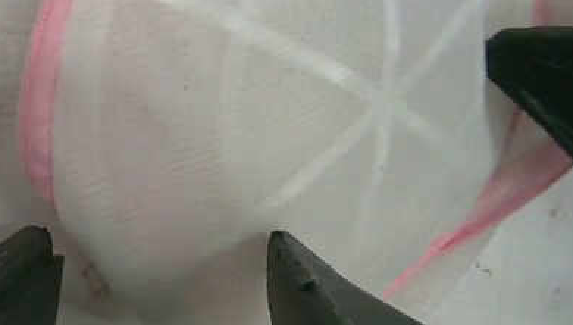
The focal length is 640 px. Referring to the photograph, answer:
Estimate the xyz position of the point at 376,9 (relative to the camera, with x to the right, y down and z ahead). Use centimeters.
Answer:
(2.2, -3.8, 16.4)

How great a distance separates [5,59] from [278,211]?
76mm

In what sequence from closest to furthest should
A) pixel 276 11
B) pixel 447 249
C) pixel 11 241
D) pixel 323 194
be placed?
pixel 11 241 < pixel 276 11 < pixel 323 194 < pixel 447 249

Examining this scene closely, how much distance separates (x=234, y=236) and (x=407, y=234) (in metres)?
0.063

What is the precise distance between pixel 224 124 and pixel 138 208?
27 millimetres

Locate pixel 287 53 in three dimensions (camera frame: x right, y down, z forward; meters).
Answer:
(0.000, -0.025, 0.148)

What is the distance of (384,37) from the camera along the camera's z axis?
0.167 m

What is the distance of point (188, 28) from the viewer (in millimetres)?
131

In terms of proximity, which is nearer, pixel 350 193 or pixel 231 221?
pixel 231 221

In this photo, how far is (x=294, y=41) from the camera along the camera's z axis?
14.8 centimetres

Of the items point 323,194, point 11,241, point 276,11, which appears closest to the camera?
point 11,241

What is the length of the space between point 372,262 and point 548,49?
0.074 metres

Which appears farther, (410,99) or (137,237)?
(410,99)

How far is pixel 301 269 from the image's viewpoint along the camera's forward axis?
0.116 meters

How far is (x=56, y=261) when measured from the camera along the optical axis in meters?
0.142

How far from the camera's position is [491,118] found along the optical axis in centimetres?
20.0

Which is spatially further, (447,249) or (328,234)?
(447,249)

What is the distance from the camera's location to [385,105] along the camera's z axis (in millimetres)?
172

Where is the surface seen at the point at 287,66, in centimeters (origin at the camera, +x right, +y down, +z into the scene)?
(0.0, -2.2, 14.9)

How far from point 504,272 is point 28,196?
9.10 inches

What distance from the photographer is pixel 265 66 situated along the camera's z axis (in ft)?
0.475

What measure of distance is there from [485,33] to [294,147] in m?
0.072

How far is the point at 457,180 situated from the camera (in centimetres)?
19.9
